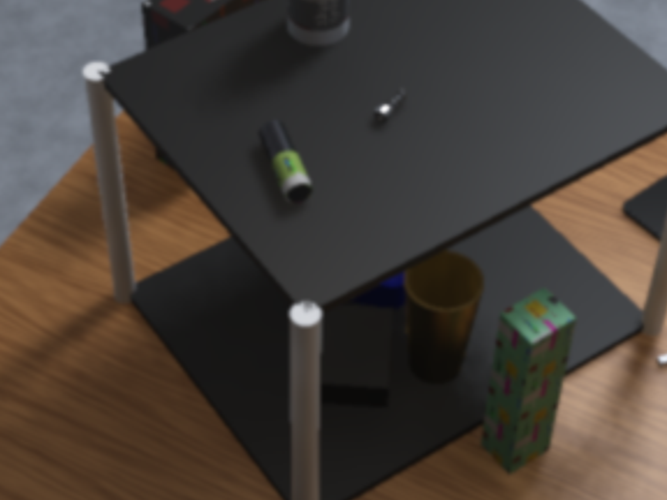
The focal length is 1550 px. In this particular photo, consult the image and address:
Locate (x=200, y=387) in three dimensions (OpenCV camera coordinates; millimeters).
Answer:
(-118, 122, 1369)

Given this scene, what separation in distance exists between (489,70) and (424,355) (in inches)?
10.17

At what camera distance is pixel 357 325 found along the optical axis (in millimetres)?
1377

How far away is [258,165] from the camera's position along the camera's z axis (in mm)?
1170

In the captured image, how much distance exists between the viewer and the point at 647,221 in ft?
4.955

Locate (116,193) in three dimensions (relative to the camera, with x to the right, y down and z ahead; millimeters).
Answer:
(-187, -49, 1332)

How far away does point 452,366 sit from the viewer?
4.446 feet

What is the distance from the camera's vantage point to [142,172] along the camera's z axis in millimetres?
1555

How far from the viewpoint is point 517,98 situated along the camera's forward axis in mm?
1223

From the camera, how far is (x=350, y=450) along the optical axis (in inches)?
52.19

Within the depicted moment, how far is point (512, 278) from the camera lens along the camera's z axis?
1456mm

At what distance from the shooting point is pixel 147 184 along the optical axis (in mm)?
1544

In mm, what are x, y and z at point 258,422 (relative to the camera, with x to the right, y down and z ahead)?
(-65, 149, 1343)

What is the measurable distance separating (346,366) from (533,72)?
0.304 metres
